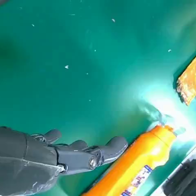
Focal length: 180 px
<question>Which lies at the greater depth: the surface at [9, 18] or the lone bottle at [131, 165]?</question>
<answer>lone bottle at [131, 165]</answer>
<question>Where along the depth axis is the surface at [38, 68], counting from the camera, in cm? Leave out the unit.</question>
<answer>20.9</answer>
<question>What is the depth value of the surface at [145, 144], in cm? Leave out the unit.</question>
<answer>38.2</answer>
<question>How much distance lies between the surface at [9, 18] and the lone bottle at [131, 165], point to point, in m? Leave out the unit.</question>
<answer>0.337</answer>
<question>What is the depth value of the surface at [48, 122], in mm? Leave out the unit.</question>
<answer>255</answer>
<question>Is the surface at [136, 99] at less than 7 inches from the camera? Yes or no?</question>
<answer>no</answer>
